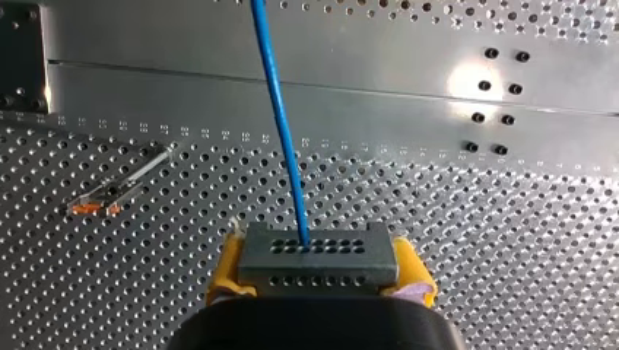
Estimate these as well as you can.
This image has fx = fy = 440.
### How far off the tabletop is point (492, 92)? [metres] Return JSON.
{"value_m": 0.000}

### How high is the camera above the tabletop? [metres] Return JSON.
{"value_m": 0.434}

